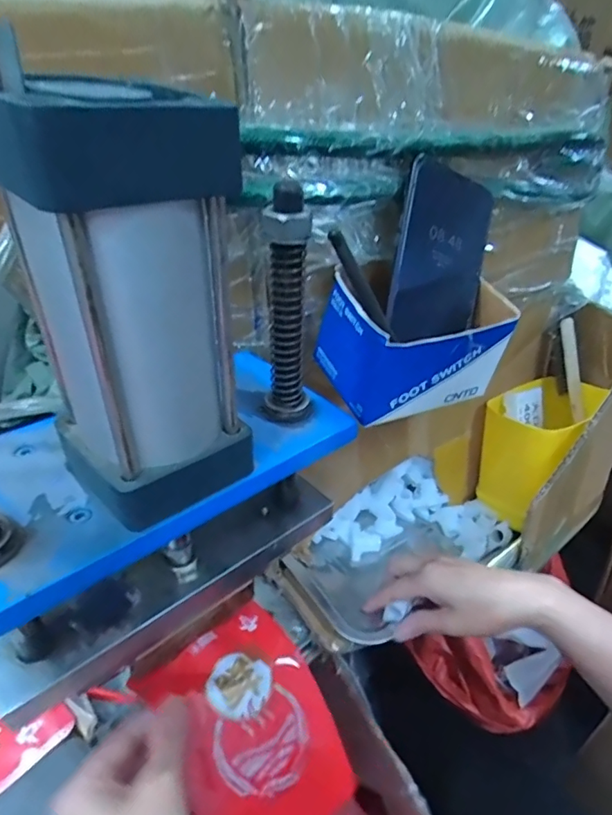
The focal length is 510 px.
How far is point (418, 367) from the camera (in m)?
0.34
